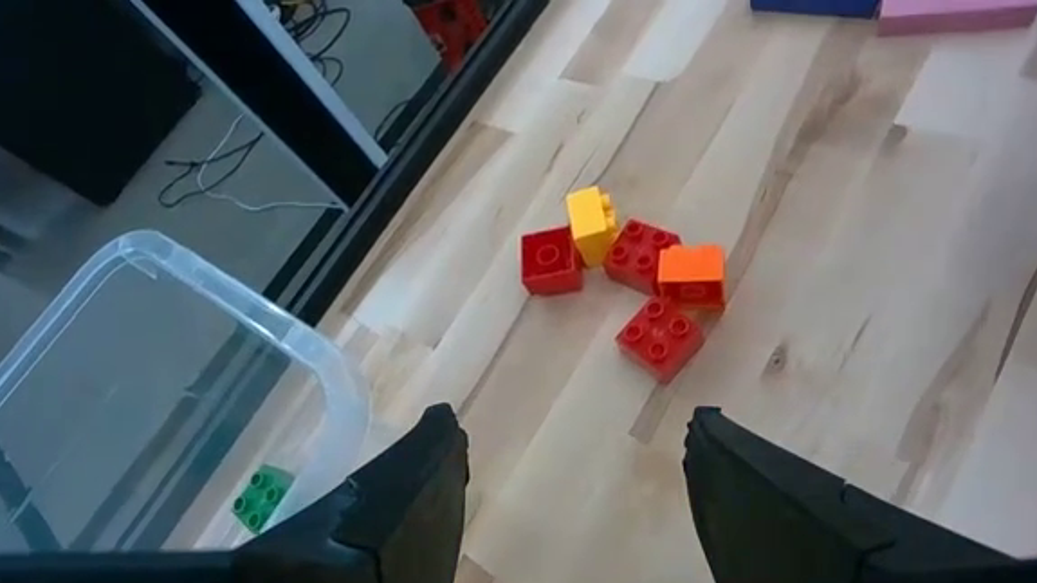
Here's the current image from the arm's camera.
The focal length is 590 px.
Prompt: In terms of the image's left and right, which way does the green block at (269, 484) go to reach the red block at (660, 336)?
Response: Right

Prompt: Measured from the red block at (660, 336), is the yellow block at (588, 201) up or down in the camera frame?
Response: Up

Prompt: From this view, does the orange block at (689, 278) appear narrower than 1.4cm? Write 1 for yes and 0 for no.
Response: 0

